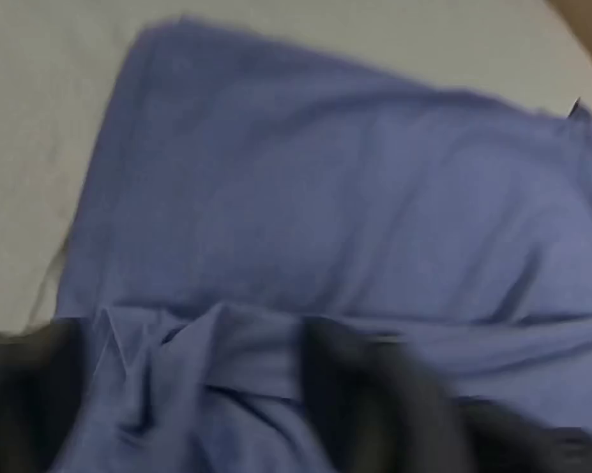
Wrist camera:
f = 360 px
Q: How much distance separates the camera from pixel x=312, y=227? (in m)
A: About 0.193 m.
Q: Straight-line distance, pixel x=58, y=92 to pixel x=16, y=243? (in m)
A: About 0.096 m.
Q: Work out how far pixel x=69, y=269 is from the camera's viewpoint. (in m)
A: About 0.141 m.
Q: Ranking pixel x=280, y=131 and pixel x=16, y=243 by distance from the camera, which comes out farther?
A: Pixel x=280, y=131.
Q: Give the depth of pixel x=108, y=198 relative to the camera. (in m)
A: About 0.158 m.
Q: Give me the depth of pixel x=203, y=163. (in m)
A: About 0.183 m.
